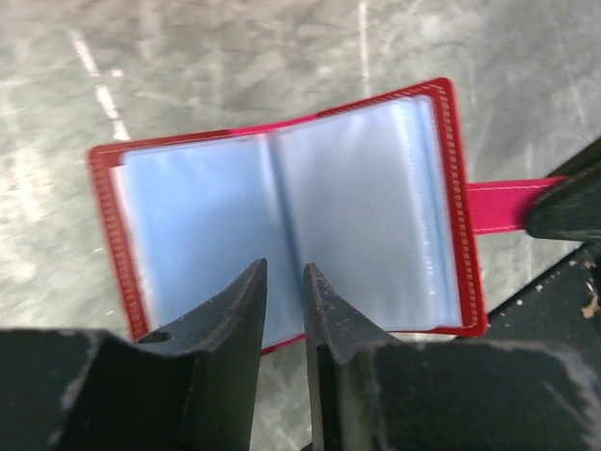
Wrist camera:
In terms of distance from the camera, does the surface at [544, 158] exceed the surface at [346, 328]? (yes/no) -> yes
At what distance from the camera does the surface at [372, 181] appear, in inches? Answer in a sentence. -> The distance from the camera to the surface at [372, 181] comes out to 6.0 in.
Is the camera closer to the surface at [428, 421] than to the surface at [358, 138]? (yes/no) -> yes
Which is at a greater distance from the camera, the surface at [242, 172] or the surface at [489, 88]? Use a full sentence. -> In this photo, of the surface at [242, 172] and the surface at [489, 88], the more distant one is the surface at [489, 88].
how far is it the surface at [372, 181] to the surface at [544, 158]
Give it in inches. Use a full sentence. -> The 3D distance between the surface at [372, 181] and the surface at [544, 158] comes to 6.8 in.
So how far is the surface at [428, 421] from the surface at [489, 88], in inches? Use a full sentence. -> The surface at [428, 421] and the surface at [489, 88] sit about 9.8 in from each other.
